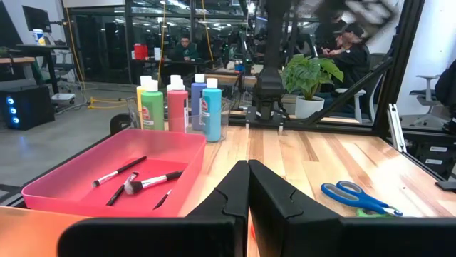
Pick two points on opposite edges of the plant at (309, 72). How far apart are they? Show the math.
Actual size ≈ 13.1 cm
Opposite edges: (298, 54), (318, 86)
Size in pixels = √((318 - 298)² + (86 - 54)²) = 38 px
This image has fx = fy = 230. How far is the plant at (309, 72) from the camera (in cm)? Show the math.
Depth = focal length × actual size / size in pixels = 230 × 13.1 / 38 = 79.3 cm
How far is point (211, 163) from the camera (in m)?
0.527
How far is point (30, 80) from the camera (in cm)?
342.8
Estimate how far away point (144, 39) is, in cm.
449.2
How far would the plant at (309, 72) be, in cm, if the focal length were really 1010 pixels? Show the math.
Depth = focal length × actual size / size in pixels = 1010 × 13.1 / 38 = 348.2 cm
